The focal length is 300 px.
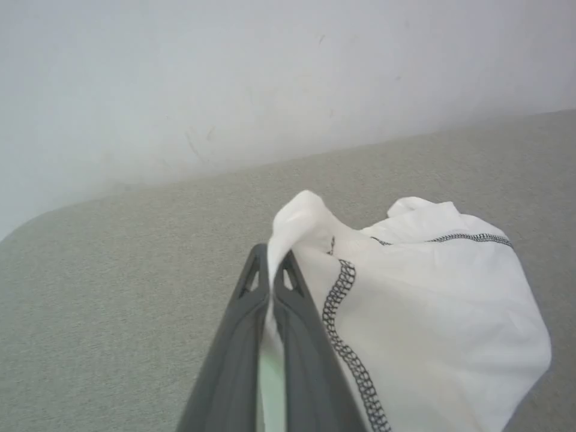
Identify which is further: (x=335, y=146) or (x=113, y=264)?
(x=335, y=146)

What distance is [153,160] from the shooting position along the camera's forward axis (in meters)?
0.538

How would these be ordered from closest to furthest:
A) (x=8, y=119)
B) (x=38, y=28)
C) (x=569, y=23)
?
1. (x=38, y=28)
2. (x=8, y=119)
3. (x=569, y=23)

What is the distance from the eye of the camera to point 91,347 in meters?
0.264

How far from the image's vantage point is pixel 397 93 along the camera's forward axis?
578 millimetres

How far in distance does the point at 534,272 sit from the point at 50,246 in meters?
0.554

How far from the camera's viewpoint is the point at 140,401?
0.762ft

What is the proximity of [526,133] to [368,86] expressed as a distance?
285 mm

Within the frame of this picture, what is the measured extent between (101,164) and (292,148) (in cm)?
36.0

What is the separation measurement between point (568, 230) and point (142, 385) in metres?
0.470

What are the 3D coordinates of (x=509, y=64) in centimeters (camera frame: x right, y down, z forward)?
(46.3, -31.7, 60.0)

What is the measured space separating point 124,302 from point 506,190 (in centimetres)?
47.4

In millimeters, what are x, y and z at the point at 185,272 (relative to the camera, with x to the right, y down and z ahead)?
(-110, 60, 312)

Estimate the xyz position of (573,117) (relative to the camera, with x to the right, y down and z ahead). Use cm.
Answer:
(55.8, -19.1, 55.5)

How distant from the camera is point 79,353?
261mm

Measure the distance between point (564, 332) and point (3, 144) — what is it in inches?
29.73

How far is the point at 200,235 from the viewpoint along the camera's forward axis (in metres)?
0.348

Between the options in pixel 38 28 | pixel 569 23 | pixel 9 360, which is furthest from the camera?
pixel 569 23

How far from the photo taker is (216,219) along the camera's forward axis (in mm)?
366

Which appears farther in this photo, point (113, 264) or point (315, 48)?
point (315, 48)

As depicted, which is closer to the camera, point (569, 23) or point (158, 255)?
point (158, 255)

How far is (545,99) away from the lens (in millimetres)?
707

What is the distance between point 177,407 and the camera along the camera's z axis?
228 mm
